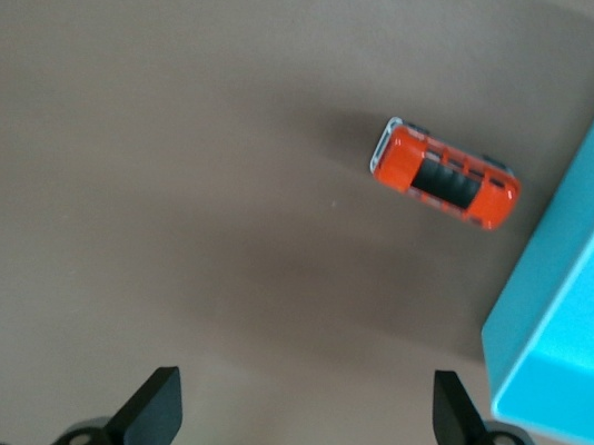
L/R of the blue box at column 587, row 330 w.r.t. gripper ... right
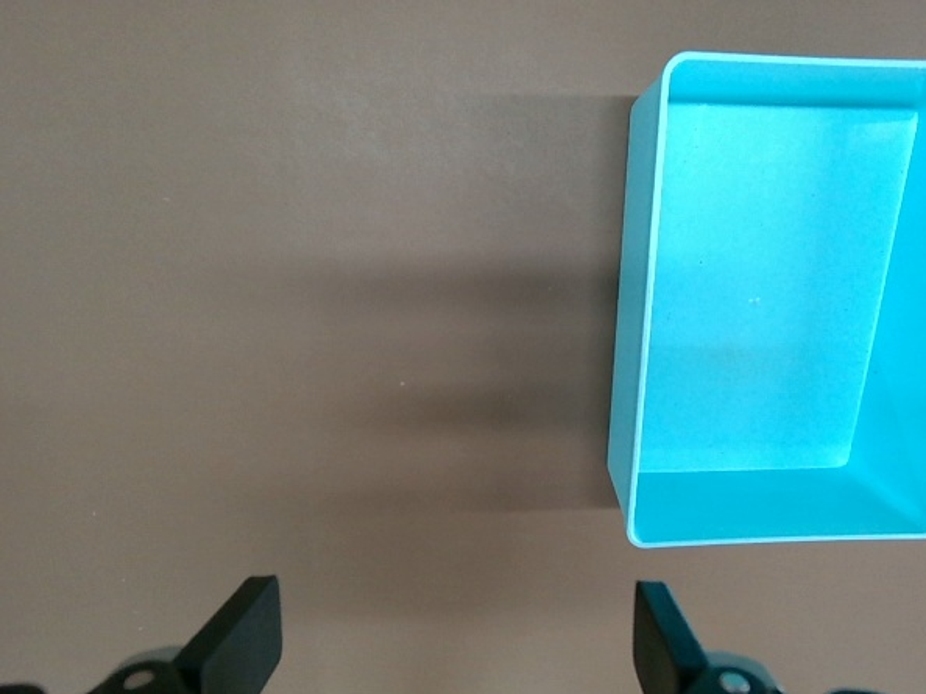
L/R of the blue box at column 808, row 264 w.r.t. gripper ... right
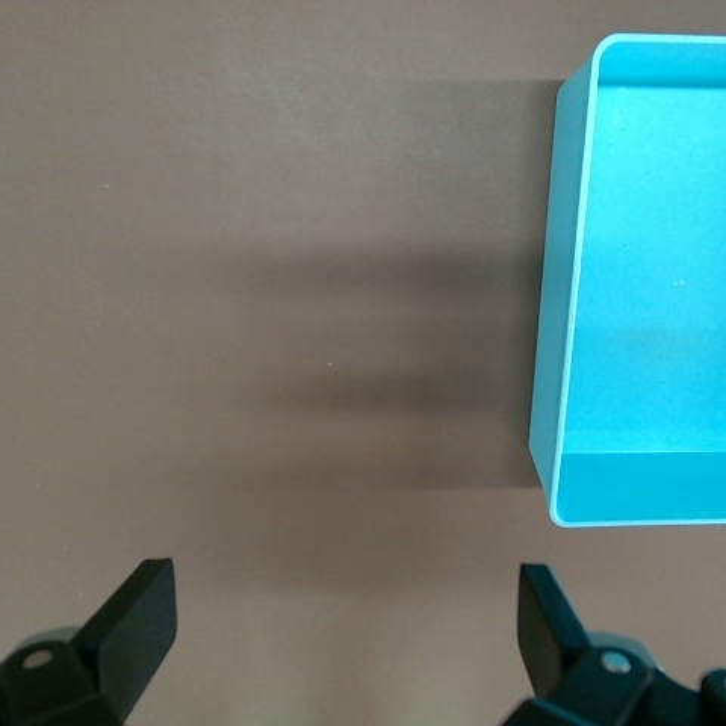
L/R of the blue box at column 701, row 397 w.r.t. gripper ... right
